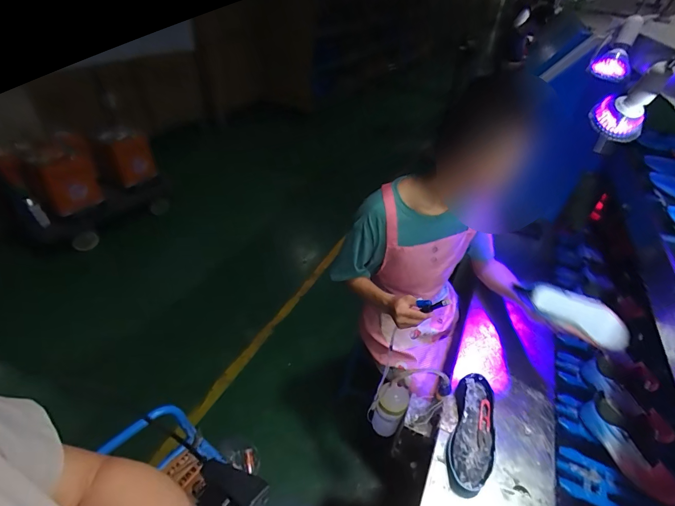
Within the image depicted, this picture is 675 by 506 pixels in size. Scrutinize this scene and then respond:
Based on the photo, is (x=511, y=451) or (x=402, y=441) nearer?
(x=511, y=451)

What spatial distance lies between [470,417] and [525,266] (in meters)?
0.948

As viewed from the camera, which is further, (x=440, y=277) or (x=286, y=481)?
(x=286, y=481)

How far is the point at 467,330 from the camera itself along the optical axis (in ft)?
3.296

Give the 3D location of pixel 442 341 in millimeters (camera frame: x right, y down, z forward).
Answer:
(352, 297, 1156)

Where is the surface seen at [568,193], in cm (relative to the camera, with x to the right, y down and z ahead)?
(100.0, -25.6, 147.0)

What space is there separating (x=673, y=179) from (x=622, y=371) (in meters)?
0.574

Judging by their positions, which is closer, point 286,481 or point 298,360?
point 286,481

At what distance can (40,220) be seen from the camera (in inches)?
86.60

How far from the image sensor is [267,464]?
4.925 ft

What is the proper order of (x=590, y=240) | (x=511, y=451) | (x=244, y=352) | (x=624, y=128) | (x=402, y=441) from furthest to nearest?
(x=244, y=352) → (x=590, y=240) → (x=402, y=441) → (x=511, y=451) → (x=624, y=128)

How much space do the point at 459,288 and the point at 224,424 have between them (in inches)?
49.64

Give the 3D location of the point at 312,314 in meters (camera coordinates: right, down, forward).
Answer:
(-0.127, 0.329, 1.888)

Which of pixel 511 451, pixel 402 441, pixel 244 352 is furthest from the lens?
pixel 244 352

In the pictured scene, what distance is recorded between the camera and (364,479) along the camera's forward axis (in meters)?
1.369

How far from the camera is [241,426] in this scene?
1.564 m

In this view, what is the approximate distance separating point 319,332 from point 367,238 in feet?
3.119

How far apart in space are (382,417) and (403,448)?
92 mm

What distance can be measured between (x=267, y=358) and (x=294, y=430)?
35.6cm

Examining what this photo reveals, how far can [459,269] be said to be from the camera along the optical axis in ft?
5.492

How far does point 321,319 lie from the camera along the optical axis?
1844 millimetres

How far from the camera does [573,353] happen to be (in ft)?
3.366

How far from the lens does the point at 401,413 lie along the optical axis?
2.755 ft
